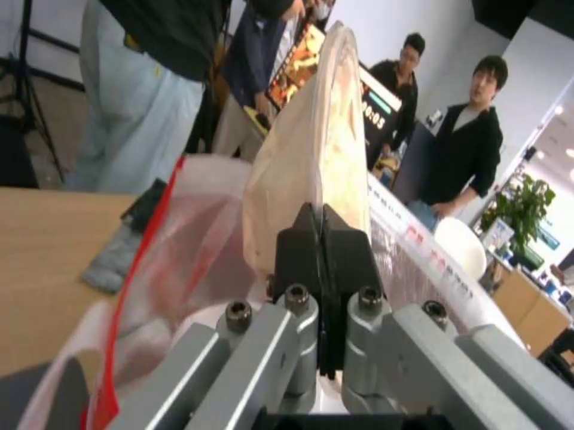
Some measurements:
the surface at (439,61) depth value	4435 millimeters.
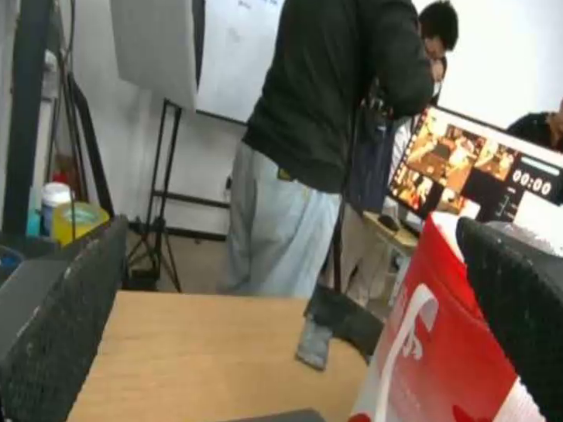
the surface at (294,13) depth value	1051 millimeters.
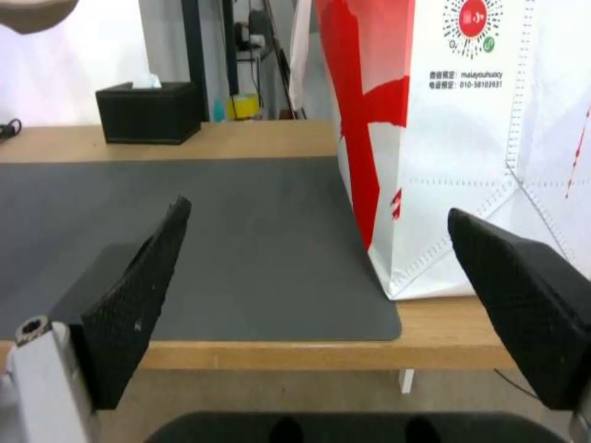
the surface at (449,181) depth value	250 millimeters.
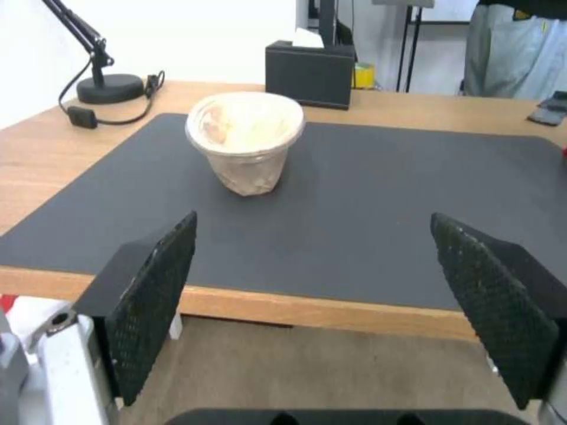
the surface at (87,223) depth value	314 millimeters.
